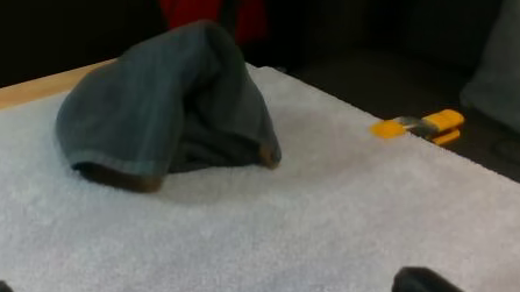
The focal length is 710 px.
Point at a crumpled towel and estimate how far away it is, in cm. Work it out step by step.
Location: (168, 108)
Endpoints: (59, 148), (257, 87)
Apparent size = √((257 - 59)² + (148 - 87)²) = 207 px
Actual size ≈ 21.0 cm
Depth = focal length · actual size / apparent size = 710 · 21.0 / 207 = 72.0 cm
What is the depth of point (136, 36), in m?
1.419
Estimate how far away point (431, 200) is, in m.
0.647
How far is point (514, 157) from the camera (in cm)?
120.0
